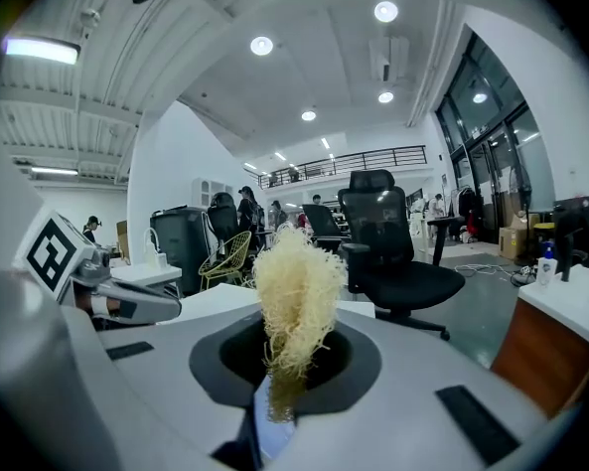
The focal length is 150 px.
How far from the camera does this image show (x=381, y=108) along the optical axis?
3989 millimetres

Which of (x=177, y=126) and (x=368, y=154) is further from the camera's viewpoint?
(x=368, y=154)

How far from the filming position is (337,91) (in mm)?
3816

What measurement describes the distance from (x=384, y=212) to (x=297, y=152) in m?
6.321

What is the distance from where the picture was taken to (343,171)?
17.929 feet

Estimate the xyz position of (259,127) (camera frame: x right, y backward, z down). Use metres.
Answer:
(-1.546, -5.686, -4.803)

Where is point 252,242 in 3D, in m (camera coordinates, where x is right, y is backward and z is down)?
(-0.463, -1.629, 0.085)

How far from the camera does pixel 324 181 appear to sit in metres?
5.546

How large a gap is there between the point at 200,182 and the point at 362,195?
291.6cm

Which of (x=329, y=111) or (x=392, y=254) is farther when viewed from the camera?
(x=329, y=111)

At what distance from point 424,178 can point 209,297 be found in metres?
6.525

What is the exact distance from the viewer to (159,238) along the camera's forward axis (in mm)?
1302

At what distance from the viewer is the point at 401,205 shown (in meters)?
0.937

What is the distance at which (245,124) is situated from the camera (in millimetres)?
5416

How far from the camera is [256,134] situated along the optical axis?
20.085ft

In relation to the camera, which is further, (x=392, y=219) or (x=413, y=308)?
(x=392, y=219)

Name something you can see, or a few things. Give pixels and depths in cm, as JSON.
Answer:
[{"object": "sponge", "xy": [296, 297], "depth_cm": 6.5}]

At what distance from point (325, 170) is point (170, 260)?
596.4 cm
